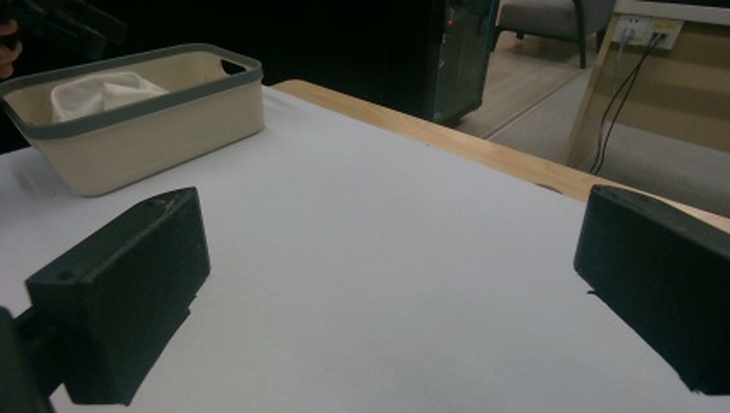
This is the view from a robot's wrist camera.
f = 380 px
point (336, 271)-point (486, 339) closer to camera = Point (486, 339)
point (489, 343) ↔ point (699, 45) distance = 54.8 inches
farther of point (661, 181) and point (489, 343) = Point (661, 181)
